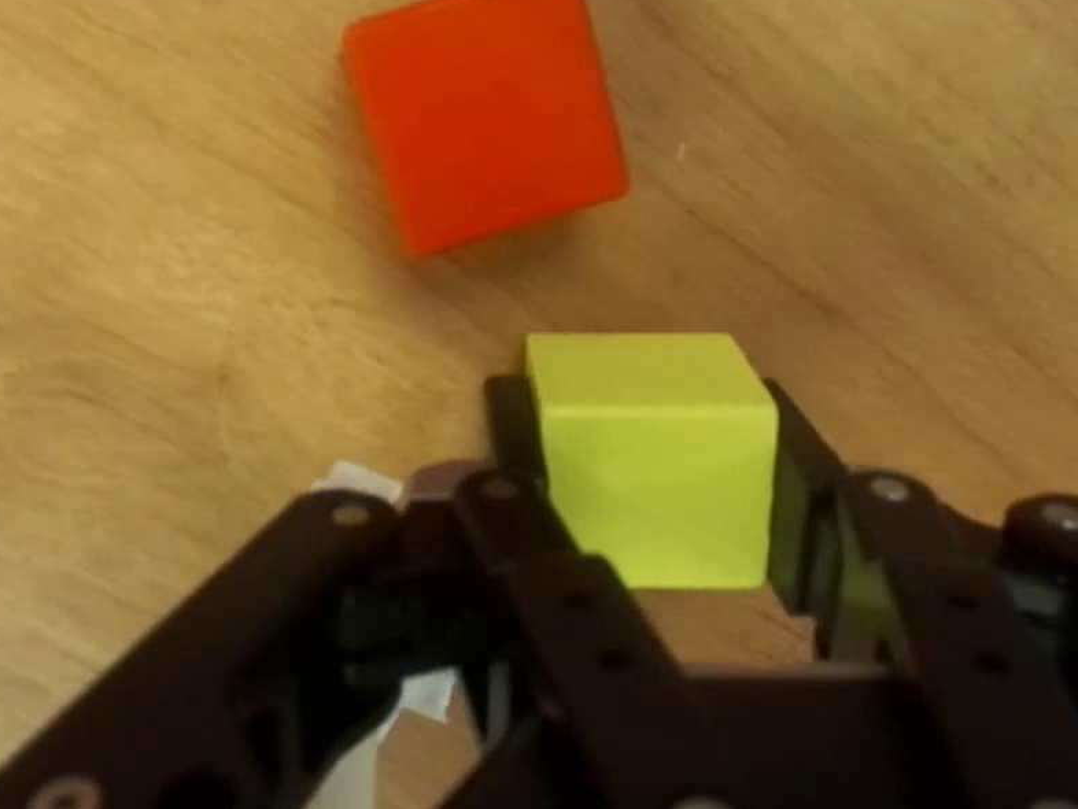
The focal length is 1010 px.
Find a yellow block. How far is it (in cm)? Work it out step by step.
Pixel: (661, 499)
Edges: (652, 333), (652, 590)
Span in the image = 590 − 333 = 257 px
Physical span ≈ 4.1 cm
Depth = focal length × physical span / span in the image = 1010 × 4.1 / 257 = 16.1 cm
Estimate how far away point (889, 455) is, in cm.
18.5
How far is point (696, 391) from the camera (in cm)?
15.0
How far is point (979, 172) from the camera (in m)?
0.174
